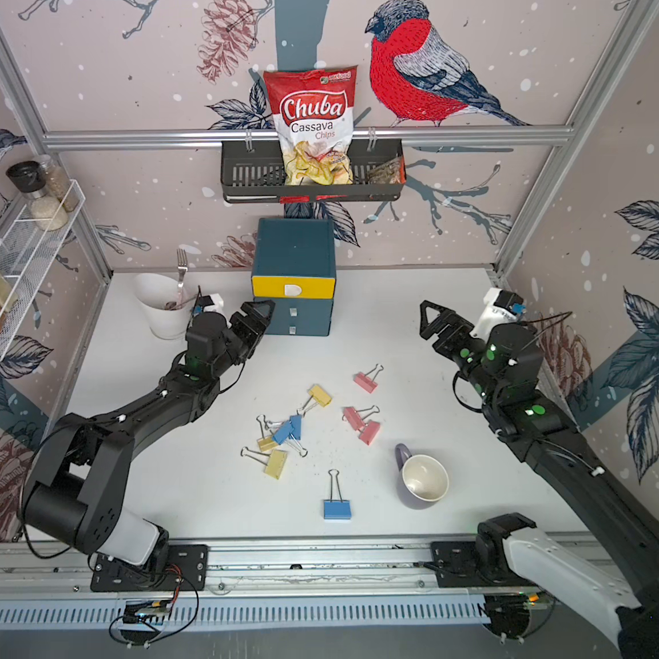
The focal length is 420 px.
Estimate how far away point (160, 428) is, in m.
0.567
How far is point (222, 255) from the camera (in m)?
1.250
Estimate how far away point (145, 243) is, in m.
1.214
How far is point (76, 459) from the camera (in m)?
0.491
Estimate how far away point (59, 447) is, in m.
0.466
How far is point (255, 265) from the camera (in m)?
0.937
